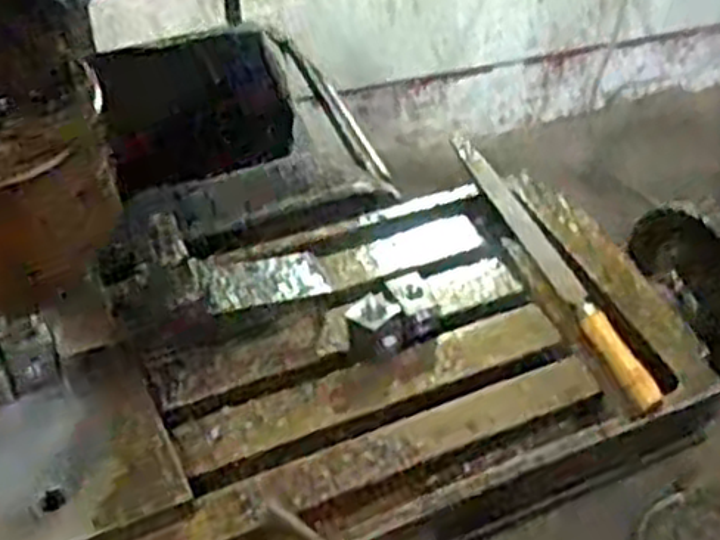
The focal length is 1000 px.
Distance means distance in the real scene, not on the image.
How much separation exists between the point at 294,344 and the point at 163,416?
0.323ft

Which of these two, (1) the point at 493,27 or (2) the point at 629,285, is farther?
(1) the point at 493,27

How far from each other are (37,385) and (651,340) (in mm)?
381

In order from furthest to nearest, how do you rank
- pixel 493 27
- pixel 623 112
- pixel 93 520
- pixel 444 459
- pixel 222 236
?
1. pixel 623 112
2. pixel 493 27
3. pixel 222 236
4. pixel 444 459
5. pixel 93 520

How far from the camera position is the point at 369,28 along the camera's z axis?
78.00 inches

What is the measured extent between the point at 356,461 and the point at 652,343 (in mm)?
221

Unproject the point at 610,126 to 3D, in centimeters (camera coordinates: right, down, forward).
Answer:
(58.9, -33.8, 229.2)

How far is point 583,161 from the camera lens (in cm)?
226.8

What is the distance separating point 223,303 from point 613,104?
1.866m

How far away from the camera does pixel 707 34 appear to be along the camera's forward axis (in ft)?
7.550

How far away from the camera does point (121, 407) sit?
1.865ft

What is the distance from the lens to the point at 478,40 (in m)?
2.104

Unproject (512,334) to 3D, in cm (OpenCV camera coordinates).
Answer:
(10.1, 4.2, 64.8)

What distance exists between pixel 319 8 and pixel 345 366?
1.373m

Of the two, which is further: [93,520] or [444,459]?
[444,459]

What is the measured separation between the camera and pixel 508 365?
63.2 centimetres

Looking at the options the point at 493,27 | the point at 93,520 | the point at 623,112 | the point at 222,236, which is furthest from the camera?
the point at 623,112

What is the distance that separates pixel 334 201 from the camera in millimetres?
728

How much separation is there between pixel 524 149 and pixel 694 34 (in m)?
0.494

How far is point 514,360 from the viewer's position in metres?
0.635

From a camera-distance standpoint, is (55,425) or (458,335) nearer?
(55,425)

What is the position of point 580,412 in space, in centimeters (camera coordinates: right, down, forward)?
(13.6, 8.7, 60.8)

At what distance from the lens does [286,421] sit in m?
0.589
